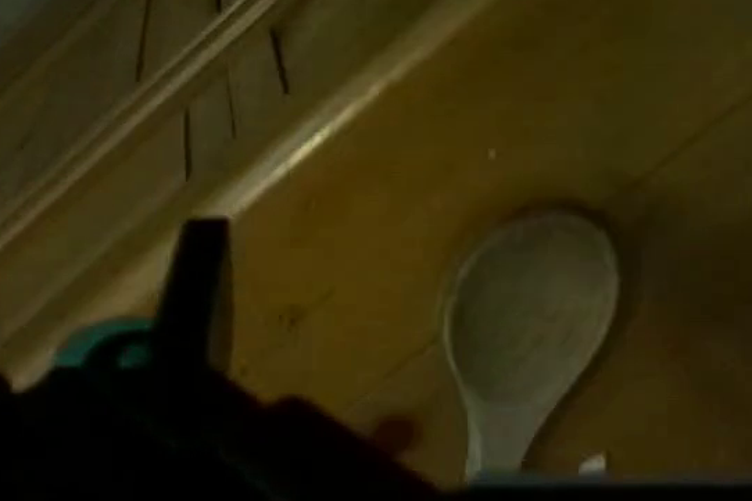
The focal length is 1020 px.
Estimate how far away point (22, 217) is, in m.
0.60
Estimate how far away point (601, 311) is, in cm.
32.2
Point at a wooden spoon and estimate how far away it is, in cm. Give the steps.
Location: (529, 304)
Edges: (465, 415), (587, 213)
Apparent size = sqrt((587 - 465)^2 + (415 - 213)^2) = 236 px
Real size: about 7.8 cm
Distance = focal length * real size / apparent size = 1020 * 7.8 / 236 = 33.7 cm
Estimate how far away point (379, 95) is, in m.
0.29
